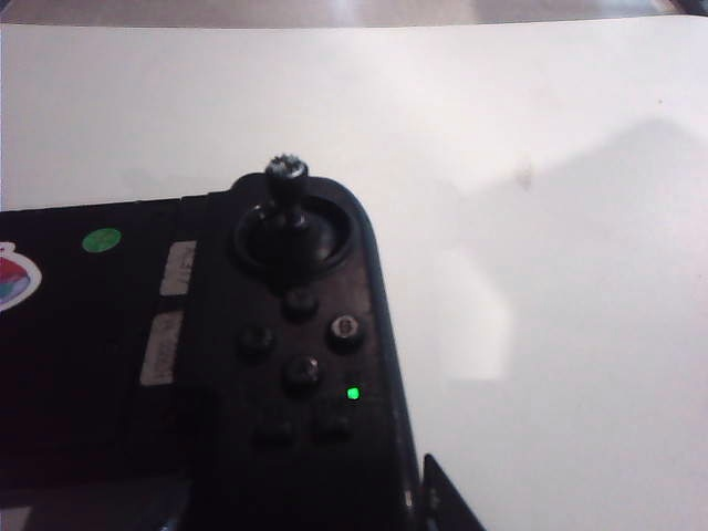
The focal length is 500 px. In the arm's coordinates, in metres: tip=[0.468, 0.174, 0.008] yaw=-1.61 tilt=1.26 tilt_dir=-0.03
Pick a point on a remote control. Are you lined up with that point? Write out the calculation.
Remote control: pixel (222, 365)
Spot straight below the gripper: (313, 459)
Gap right in the image ~ -0.018 m
Gap up in the image ~ 0.013 m
Image right, in the arm's axes = (cos(yaw), sin(yaw)) = (cos(-1.61), sin(-1.61)) = (-0.039, -0.999)
Image up, in the arm's axes = (-sin(yaw), cos(yaw)) = (0.999, -0.039)
Move = gap right * image right + gap up * image up = -0.018 * (-0.039, -0.999) + 0.013 * (0.999, -0.039) = (0.014, 0.017) m
Goal = tip + move = (0.468, 0.174) + (0.014, 0.017) = (0.482, 0.191) m
Distance to move = sqrt(0.014**2 + 0.017**2) = 0.022 m
Lined up (within 0.02 m)? 0.022 >= 0.02, so no
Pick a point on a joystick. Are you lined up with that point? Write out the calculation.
Joystick: pixel (287, 181)
Spot straight below the gripper: (313, 459)
Gap right in the image ~ -0.008 m
Gap up in the image ~ 0.048 m
Image right, in the arm's axes = (cos(yaw), sin(yaw)) = (cos(-1.61), sin(-1.61)) = (-0.039, -0.999)
Image up, in the arm's axes = (-sin(yaw), cos(yaw)) = (0.999, -0.039)
Move = gap right * image right + gap up * image up = -0.008 * (-0.039, -0.999) + 0.048 * (0.999, -0.039) = (0.048, 0.006) m
Goal = tip + move = (0.468, 0.174) + (0.048, 0.006) = (0.516, 0.180) m
Distance to move = sqrt(0.048**2 + 0.006**2) = 0.048 m
Lined up (within 0.02 m)? 0.048 >= 0.02, so no
